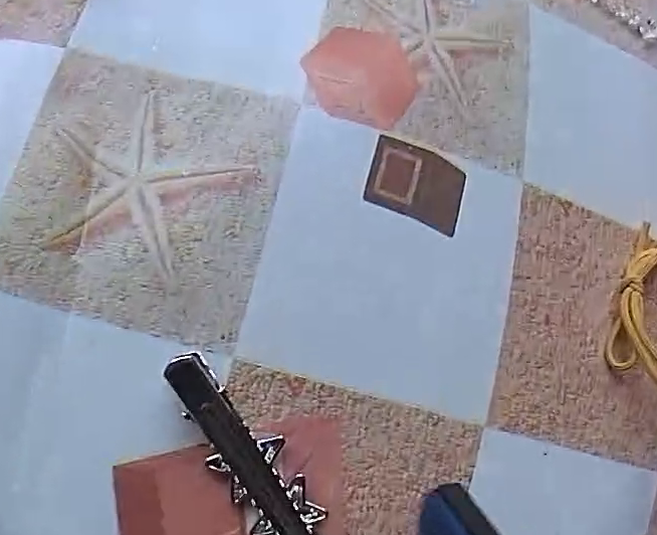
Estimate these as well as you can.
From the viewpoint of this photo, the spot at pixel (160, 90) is 14.8 cm away.
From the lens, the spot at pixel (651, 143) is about 18.4 cm away.
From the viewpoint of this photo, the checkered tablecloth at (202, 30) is 15.5 cm away.
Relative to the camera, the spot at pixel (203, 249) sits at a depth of 14.1 cm.
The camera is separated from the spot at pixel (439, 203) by 15.8 cm.
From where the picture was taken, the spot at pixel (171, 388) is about 13.2 cm away.
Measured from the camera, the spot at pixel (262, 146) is 15.0 cm away.
